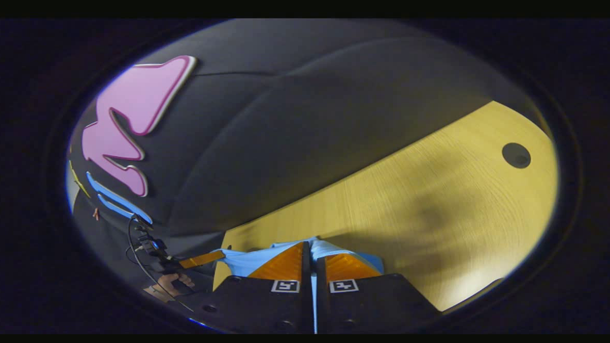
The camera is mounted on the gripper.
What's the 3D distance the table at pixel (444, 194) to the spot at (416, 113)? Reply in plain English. About 15.4 centimetres apart.
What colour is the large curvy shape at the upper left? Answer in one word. Pink
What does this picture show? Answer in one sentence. It is a fisheye view from a gripper holding light blue material, with a wooden surface and a dark area with a pink shape on it.
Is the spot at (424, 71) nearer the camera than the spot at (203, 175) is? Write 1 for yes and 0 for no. 1
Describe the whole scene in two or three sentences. A gripper with orange fingers and black-and-white square markers is at the bottom of a round, wide-angle view, with light blue material at its fingers. Behind it is a light wooden surface with a dark round spot near one corner. The rest of the view is mostly a dark grey surface, with a pink shape on the left and some cables and another device at the lower left.
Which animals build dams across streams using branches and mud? Beavers build dams from branches and mud.
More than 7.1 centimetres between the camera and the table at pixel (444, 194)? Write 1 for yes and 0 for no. 1
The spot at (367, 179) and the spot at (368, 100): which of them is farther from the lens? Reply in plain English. Looks like the spot at (367, 179).
